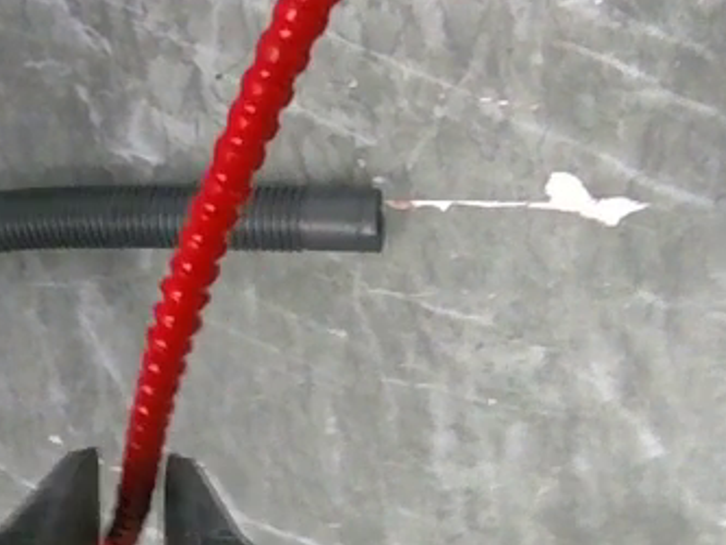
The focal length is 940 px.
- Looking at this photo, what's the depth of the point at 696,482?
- 36 cm.
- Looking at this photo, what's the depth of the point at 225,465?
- 37 cm.
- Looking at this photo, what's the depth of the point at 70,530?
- 10 cm.
